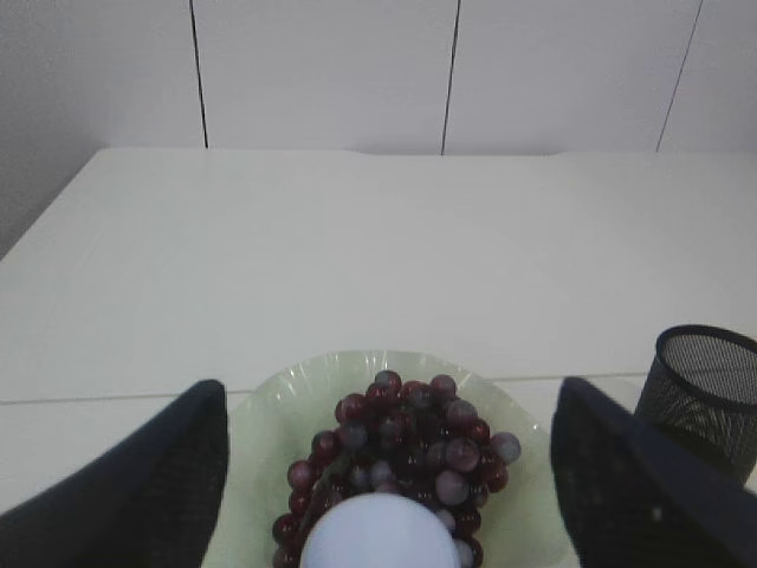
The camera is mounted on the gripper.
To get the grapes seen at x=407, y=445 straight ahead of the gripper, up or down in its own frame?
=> In the gripper frame, the vertical direction toward the grapes seen at x=407, y=445 is down.
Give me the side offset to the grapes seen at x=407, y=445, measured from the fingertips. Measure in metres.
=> Estimate: 0.014 m right.
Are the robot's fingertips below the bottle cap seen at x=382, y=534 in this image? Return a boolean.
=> False.
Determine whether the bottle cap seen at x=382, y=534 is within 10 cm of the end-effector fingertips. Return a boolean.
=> true
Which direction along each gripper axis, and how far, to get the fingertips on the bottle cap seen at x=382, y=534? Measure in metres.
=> It's 0.001 m left, 0.043 m down and 0.012 m forward.
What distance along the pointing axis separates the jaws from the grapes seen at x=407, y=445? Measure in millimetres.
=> Approximately 192 mm.
